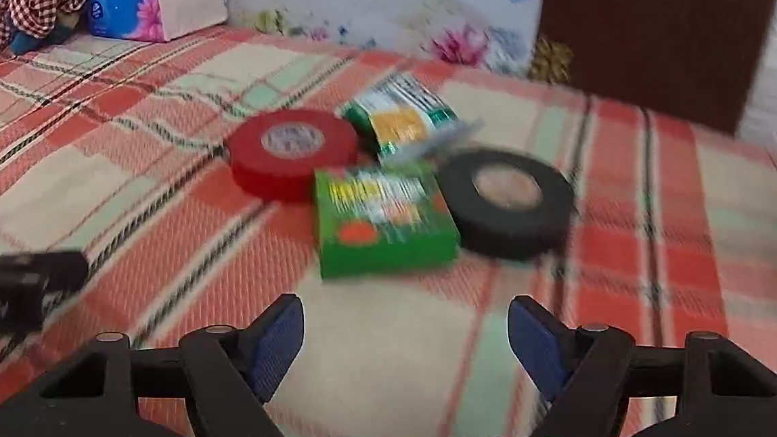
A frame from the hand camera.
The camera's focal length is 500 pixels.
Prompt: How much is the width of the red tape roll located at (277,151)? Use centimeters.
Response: 7.1 centimeters

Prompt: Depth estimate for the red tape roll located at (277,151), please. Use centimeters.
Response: 26.7 centimeters

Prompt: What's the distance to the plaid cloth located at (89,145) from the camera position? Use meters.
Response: 0.279 meters

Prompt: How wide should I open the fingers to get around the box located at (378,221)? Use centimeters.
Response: 5.9 centimeters

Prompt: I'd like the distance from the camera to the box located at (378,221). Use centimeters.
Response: 21.9 centimeters

